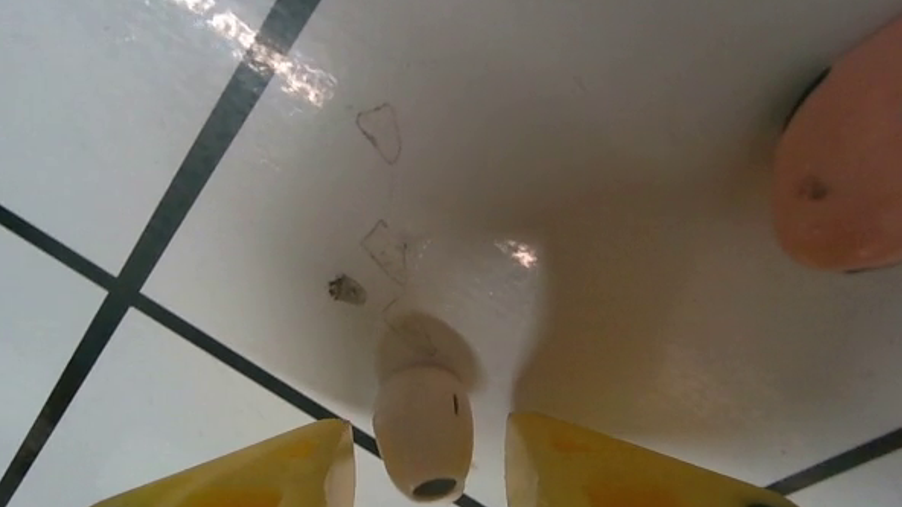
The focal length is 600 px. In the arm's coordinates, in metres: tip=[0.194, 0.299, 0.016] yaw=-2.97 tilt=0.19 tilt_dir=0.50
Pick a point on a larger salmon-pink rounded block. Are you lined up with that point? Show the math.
Larger salmon-pink rounded block: at (838, 151)
Going straight down, the gripper lands at: (427, 447)
Offset right in the image ≈ 0.041 m
Offset up in the image ≈ 0.053 m
Image right, in the arm's axes = (cos(yaw), sin(yaw)) = (cos(-2.97), sin(-2.97)) = (-0.985, -0.171)
Image up, in the arm's axes = (-sin(yaw), cos(yaw)) = (0.171, -0.985)
Move = offset right × image right + offset up × image up = 0.041 × (-0.985, -0.171) + 0.053 × (0.171, -0.985) = (-0.031, -0.059) m
Target = tip + move = (0.194, 0.299) + (-0.031, -0.059) = (0.163, 0.240) m
Distance to move = √((-0.031)² + (-0.059)²) = 0.067 m
Lined up (within 0.02 m)? 0.067 ≥ 0.02, so no
